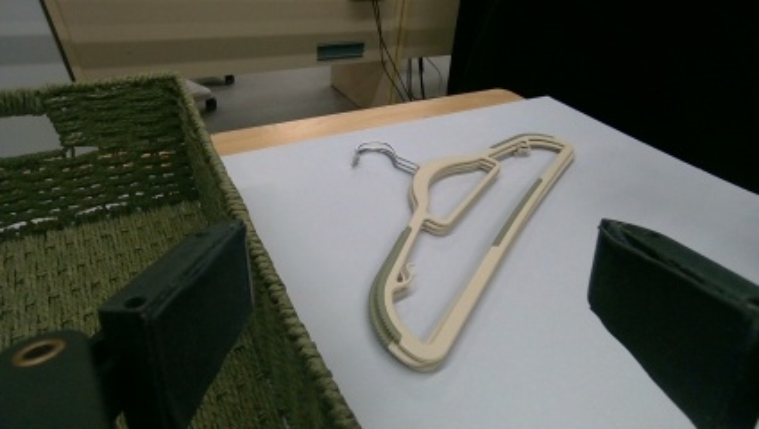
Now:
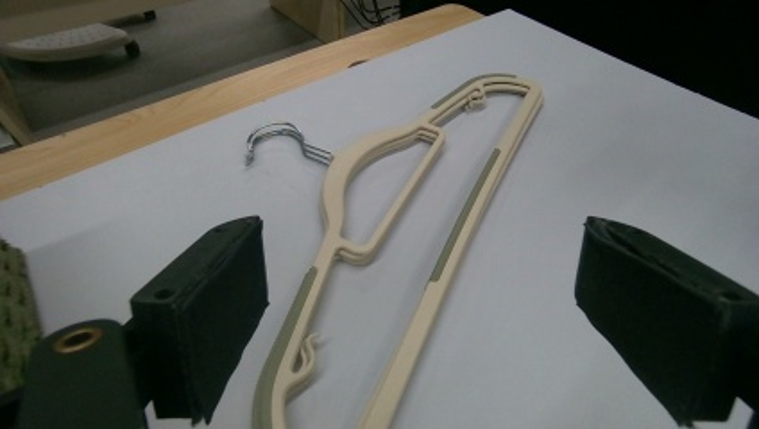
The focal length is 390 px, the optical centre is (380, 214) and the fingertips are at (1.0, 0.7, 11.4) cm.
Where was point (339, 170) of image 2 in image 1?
[424, 175]
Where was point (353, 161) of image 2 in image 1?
[434, 171]
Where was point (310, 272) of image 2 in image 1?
[406, 229]
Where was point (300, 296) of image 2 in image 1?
[400, 241]
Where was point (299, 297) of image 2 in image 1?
[400, 242]
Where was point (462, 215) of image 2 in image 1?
[514, 213]
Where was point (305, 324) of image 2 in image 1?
[404, 258]
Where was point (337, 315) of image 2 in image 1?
[424, 259]
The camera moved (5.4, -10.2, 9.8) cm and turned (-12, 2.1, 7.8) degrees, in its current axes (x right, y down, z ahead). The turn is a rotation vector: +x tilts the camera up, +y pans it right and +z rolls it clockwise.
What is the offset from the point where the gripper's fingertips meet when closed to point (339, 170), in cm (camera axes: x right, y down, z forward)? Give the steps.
In image 1: (424, 175)
Lens distortion: small
Corrected for the turn = (424, 175) rotated by (12, -2.1, -7.8) degrees = (400, 85)
Parallax in y = 85 - 170 = -85 px
Pixels from centre = 85 - 214 = -129 px
Depth = (focal length * move down - pixels from centre * move ahead) / parallax = (390 * (-10.2) - (-129) * 9.8) / (-85) = (-3978 - (-1264.2)) / (-85) = -2713.8 / (-85) = 31.9 cm
Right of the camera = (x - centre x) * depth / focal length = (339 - 380) * 31.9 / 390 = -3.4 cm
Down from the camera = (y - centre y) * depth / focal length = (170 - 214) * 31.9 / 390 = -3.6 cm
Offset = (right, down, depth) - fingertips = (-3.4, -3.6, 31.9) - (1.0, 0.7, 11.4) = (-4.4, -4.3, 20.5) cm
Would the fingertips close on that exact spot? no
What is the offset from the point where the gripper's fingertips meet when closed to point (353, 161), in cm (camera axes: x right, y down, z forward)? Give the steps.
In image 1: (434, 171)
Lens distortion: small
Corrected for the turn = (434, 171) rotated by (12, -2.1, -7.8) degrees = (409, 79)
Parallax in y = 79 - 161 = -82 px
Pixels from centre = 79 - 214 = -135 px
Depth = (focal length * move down - pixels from centre * move ahead) / parallax = (390 * (-10.2) - (-135) * 9.8) / (-82) = (-3978 - (-1323)) / (-82) = -2655 / (-82) = 32.4 cm
Right of the camera = (x - centre x) * depth / focal length = (353 - 380) * 32.4 / 390 = -2.2 cm
Down from the camera = (y - centre y) * depth / focal length = (161 - 214) * 32.4 / 390 = -4.4 cm
Offset = (right, down, depth) - fingertips = (-2.2, -4.4, 32.4) - (1.0, 0.7, 11.4) = (-3.2, -5.1, 21.0) cm
Would the fingertips close on that exact spot? no
